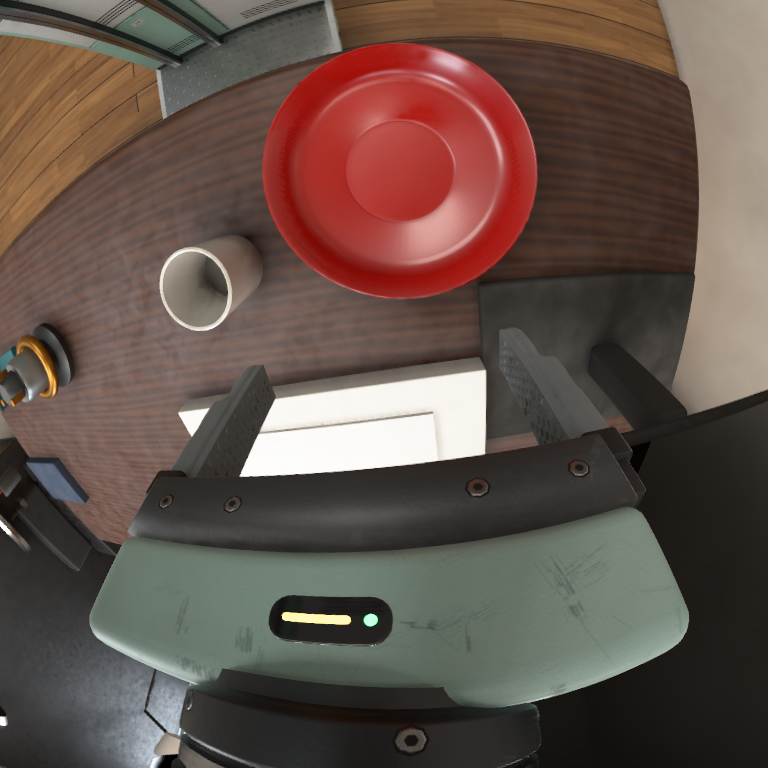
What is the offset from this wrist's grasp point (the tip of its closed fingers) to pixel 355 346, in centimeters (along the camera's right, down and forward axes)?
(-3.4, -3.8, 26.1)

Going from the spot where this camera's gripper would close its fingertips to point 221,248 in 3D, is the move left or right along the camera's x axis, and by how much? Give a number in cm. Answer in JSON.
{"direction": "left", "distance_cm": 15.6}

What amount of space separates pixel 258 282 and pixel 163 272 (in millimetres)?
116

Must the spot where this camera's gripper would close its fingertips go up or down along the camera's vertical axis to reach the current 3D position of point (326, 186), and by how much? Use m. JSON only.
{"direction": "up", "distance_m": 0.195}

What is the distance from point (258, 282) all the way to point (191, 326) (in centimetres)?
9.7

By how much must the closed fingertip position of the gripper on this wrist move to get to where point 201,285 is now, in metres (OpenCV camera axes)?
(-0.216, -0.108, 0.192)

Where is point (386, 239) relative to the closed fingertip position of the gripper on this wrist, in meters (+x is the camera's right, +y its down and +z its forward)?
(0.004, -0.144, 0.178)

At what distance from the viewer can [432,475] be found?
63 mm

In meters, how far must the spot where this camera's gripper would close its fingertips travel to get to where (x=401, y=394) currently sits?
0.258

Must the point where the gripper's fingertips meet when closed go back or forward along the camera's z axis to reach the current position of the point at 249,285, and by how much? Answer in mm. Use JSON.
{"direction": "forward", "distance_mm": 172}

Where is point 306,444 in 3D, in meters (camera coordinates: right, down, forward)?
(-0.107, 0.084, 0.449)

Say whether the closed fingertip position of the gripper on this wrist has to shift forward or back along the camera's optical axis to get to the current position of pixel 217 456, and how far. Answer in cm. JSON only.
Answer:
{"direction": "back", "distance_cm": 4.8}

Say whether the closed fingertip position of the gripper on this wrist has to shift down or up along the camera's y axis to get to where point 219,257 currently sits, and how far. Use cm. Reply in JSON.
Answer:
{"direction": "up", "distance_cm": 10.7}

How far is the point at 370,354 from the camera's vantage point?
419 millimetres

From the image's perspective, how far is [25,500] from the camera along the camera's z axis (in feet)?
3.518

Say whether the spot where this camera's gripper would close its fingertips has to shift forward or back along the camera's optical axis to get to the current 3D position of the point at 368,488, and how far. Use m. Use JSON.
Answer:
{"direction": "back", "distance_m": 0.090}

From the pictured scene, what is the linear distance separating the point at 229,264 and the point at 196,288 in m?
0.093

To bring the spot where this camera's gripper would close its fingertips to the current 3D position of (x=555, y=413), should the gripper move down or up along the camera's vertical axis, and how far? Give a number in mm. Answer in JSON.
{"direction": "down", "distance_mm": 18}

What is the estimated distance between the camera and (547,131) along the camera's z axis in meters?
0.263

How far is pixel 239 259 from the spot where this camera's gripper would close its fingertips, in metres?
0.235
